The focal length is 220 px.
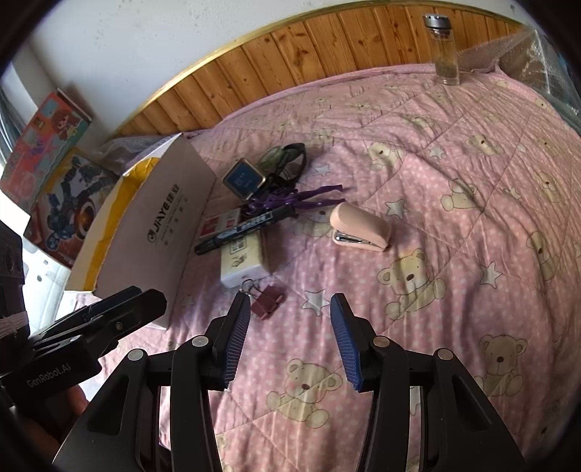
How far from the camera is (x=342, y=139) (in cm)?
33.1

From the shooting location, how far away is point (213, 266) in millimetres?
288

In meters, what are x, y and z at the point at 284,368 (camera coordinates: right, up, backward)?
(-0.003, -0.116, -0.180)

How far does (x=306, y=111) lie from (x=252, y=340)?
46.8cm

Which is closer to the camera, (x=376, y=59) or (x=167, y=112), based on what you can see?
(x=376, y=59)

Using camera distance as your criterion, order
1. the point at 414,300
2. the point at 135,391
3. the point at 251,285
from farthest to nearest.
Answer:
1. the point at 251,285
2. the point at 414,300
3. the point at 135,391

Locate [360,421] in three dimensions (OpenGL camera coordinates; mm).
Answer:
(57, -143, -127)

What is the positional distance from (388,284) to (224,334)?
6.10 inches

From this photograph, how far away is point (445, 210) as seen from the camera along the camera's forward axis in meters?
0.195

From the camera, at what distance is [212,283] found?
271 millimetres

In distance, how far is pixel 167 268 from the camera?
30.4 centimetres

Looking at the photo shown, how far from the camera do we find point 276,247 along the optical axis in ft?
0.859

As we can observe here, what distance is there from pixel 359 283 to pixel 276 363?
108 millimetres

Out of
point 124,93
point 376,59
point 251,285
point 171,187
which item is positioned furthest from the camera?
point 124,93

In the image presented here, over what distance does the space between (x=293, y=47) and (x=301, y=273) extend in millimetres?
590

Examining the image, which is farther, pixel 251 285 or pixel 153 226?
pixel 153 226

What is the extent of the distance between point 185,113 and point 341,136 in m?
0.601

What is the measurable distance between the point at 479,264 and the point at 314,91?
56.7 cm

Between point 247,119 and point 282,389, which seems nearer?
point 282,389

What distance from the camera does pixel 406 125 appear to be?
0.961 ft

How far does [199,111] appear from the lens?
2.062ft

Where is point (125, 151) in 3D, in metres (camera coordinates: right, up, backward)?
(-0.675, 0.370, -0.693)

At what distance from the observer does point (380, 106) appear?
1.164ft
